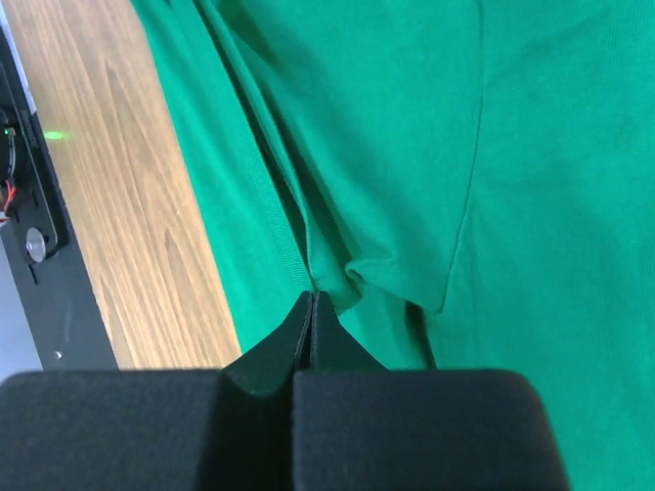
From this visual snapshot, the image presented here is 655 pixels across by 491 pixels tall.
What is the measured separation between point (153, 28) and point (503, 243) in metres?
0.223

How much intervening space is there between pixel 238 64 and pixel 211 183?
0.065 m

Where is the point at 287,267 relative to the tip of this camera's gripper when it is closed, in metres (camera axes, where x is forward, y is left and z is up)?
(0.063, 0.017, 0.009)

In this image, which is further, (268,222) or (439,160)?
(268,222)

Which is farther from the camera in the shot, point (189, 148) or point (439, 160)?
point (189, 148)

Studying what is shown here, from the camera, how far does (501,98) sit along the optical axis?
15.1 centimetres

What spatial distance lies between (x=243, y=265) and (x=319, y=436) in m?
0.201

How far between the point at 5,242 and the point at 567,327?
18.27 inches

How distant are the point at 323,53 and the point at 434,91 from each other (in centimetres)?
5.6

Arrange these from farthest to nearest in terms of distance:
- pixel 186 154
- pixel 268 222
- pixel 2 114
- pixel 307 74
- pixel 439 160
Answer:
pixel 2 114, pixel 186 154, pixel 268 222, pixel 307 74, pixel 439 160

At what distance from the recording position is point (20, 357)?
390mm

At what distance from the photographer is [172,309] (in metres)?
0.273

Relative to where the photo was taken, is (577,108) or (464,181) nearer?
(577,108)

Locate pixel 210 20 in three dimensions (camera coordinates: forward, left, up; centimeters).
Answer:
(21.0, 6.3, 11.9)

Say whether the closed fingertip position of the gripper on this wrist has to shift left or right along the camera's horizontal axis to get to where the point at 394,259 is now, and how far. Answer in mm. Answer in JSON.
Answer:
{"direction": "right", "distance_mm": 33}

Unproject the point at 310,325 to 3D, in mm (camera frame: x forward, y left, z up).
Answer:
(111, 5, -21)

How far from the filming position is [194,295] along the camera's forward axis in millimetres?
258

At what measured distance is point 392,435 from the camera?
3.1 cm

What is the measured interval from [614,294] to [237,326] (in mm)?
185

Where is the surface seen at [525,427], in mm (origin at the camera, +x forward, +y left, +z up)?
(31, -15, -14)

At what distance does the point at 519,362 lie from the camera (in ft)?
0.522

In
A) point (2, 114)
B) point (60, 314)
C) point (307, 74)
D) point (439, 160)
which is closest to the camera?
point (439, 160)

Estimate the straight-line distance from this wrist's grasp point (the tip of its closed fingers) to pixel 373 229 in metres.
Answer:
0.048

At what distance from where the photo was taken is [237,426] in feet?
0.146

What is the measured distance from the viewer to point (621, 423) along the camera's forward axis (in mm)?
145

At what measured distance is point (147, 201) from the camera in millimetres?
268

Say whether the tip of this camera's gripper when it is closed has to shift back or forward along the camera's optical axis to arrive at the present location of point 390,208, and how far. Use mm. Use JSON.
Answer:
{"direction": "forward", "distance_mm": 28}
